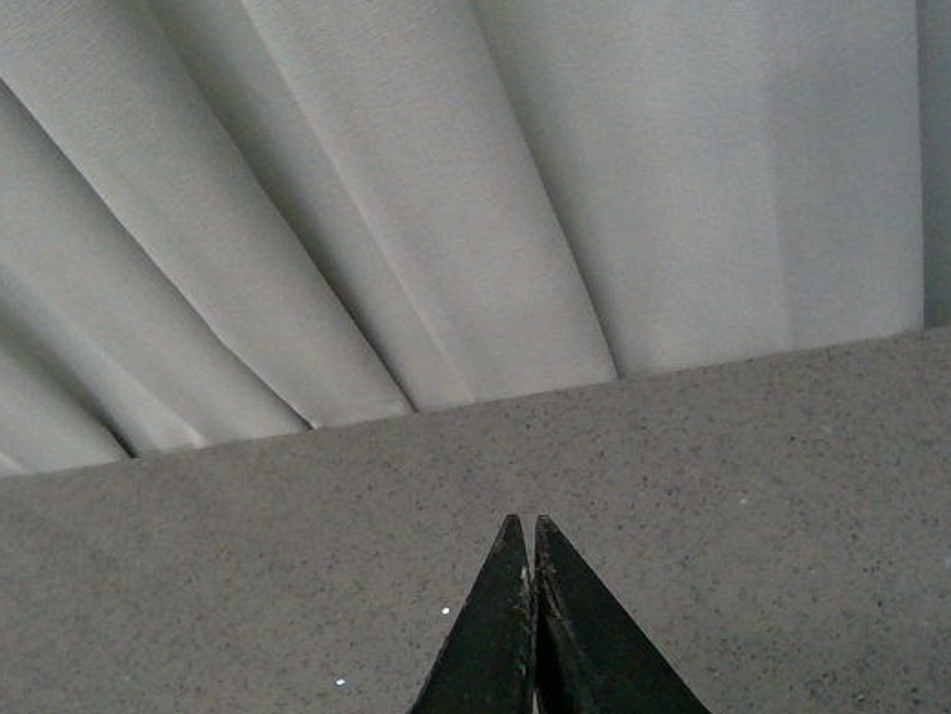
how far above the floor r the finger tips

Around 24.8 cm.

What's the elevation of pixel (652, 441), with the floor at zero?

Around 0.0 cm.

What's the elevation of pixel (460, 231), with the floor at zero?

Around 13.6 cm.

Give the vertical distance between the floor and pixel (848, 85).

Around 15.3 cm.

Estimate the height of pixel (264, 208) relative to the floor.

Around 17.3 cm.

